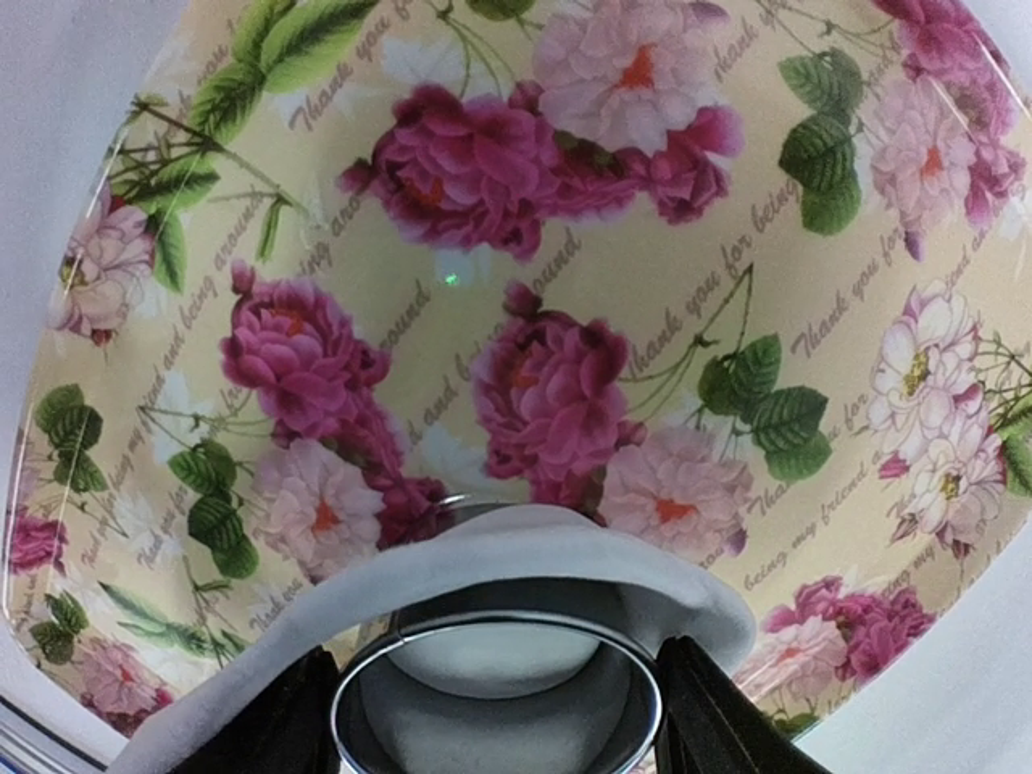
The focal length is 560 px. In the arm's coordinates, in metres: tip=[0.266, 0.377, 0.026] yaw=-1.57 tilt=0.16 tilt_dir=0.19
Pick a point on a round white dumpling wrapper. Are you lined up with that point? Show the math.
Round white dumpling wrapper: at (494, 658)
Going straight down, the gripper lands at: (518, 585)
Offset right in the picture ~ -0.005 m
Offset up in the picture ~ -0.016 m
Picture right, in the arm's axes = (cos(yaw), sin(yaw)) = (cos(-1.57), sin(-1.57)) = (0.001, -1.000)
Picture up, in the arm's axes = (-sin(yaw), cos(yaw)) = (1.000, 0.001)
Move = offset right * picture right + offset up * picture up = -0.005 * (0.001, -1.000) + (-0.016) * (1.000, 0.001) = (-0.016, 0.005) m
Goal = tip + move = (0.266, 0.377) + (-0.016, 0.005) = (0.250, 0.382) m
Length of the move = sqrt((-0.016)**2 + 0.005**2) = 0.017 m
Lined up (within 0.02 m)? 0.017 < 0.02, so yes
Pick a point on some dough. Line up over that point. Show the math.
Dough: at (516, 557)
Going straight down, the gripper lands at: (518, 585)
Offset right in the picture ~ 0.000 m
Offset up in the picture ~ 0.022 m
Picture right, in the arm's axes = (cos(yaw), sin(yaw)) = (cos(-1.57), sin(-1.57)) = (0.001, -1.000)
Picture up, in the arm's axes = (-sin(yaw), cos(yaw)) = (1.000, 0.001)
Move = offset right * picture right + offset up * picture up = 0.000 * (0.001, -1.000) + 0.022 * (1.000, 0.001) = (0.022, 0.000) m
Goal = tip + move = (0.266, 0.377) + (0.022, 0.000) = (0.288, 0.377) m
Length of the move = sqrt(0.022**2 + 0.000**2) = 0.022 m
Lined up to begin with (within 0.02 m)? 0.022 >= 0.02, so no
